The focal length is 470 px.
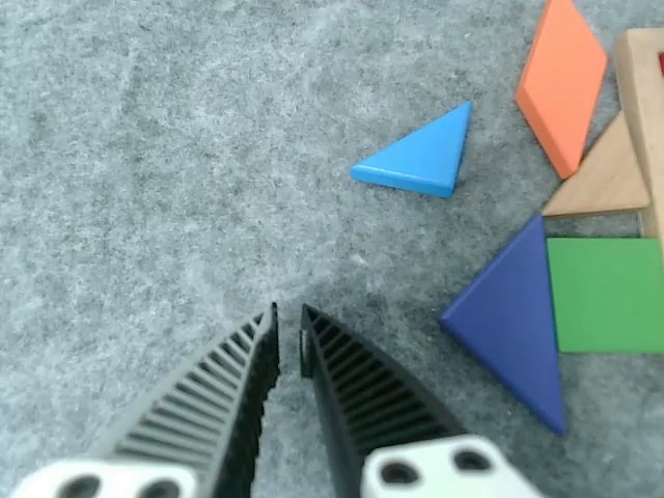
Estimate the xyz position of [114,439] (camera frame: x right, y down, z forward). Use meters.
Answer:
(-0.038, 0.036, 0.086)

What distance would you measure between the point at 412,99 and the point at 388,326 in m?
0.076

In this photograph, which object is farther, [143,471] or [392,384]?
[392,384]

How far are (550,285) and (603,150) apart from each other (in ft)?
0.153

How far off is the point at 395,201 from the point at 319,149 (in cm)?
3.1

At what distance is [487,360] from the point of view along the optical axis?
0.134 meters

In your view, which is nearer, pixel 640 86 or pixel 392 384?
pixel 392 384

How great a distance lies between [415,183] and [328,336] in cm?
5.4

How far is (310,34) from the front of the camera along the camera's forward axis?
0.546 ft

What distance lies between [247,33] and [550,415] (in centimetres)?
15.5

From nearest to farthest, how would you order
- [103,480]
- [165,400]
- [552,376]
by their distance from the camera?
[103,480] < [165,400] < [552,376]

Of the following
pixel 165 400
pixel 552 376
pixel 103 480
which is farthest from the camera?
pixel 552 376

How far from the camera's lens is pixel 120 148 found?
158 mm

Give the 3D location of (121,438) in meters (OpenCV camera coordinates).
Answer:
(-0.036, 0.036, 0.087)

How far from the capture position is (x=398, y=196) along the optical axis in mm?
151

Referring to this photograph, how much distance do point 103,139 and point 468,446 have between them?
14.3 centimetres

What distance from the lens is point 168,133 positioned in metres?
0.159

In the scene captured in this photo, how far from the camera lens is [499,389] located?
0.142 meters

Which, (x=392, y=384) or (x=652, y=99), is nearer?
(x=392, y=384)

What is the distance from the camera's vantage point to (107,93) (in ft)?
0.533

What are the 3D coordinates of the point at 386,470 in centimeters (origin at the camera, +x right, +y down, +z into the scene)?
(1.1, 3.8, 7.8)

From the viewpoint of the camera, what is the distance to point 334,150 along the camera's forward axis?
15.7 centimetres

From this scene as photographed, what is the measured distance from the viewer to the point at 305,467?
0.143m
